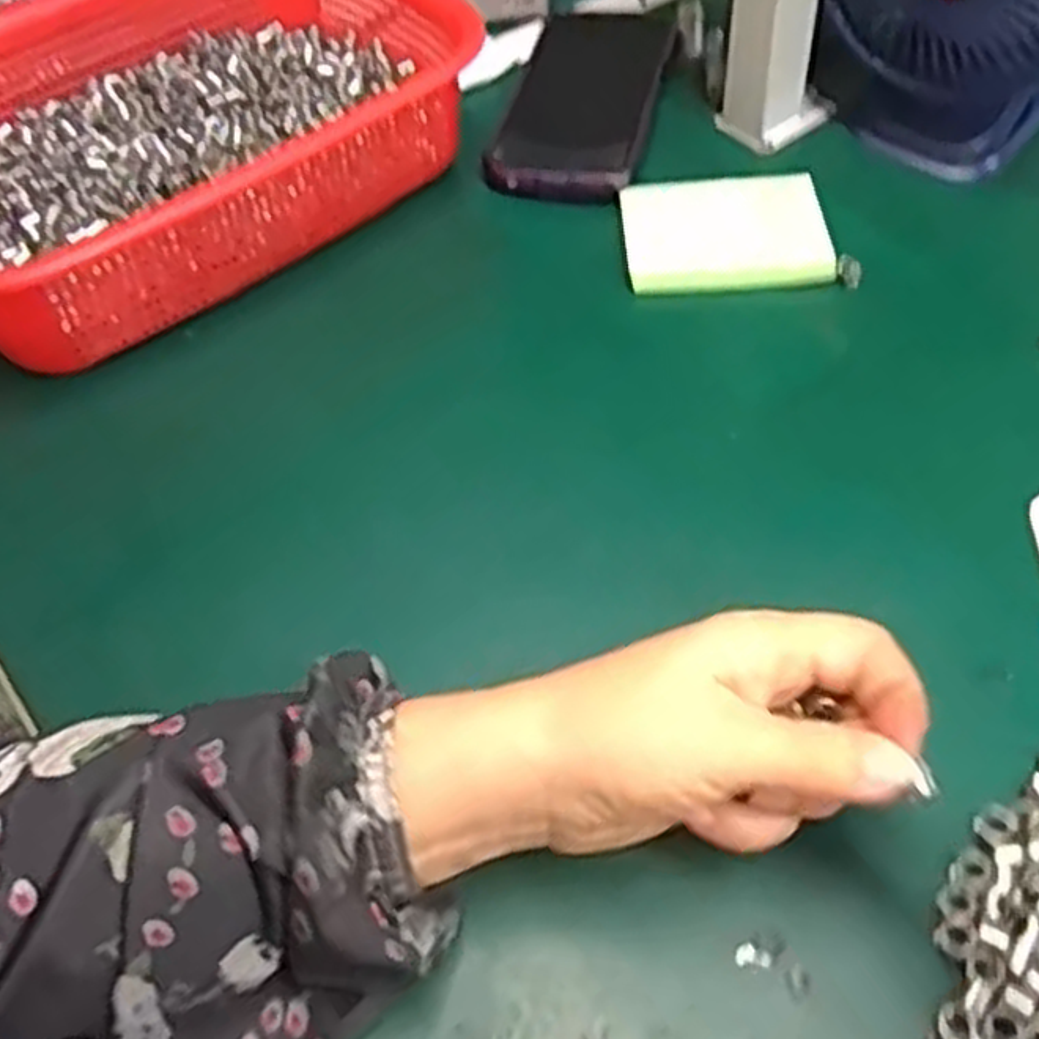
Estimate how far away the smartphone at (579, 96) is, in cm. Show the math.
Edge pixels: (607, 14), (549, 201)
Physical size across the view: about 10.6 cm
Size in pixels = sqrt((607 - 549)^2 + (201 - 14)^2) = 196 px
Focal length: about 1100 px
Distance = focal length * physical size / size in pixels = 1100 * 10.6 / 196 = 59.5 cm
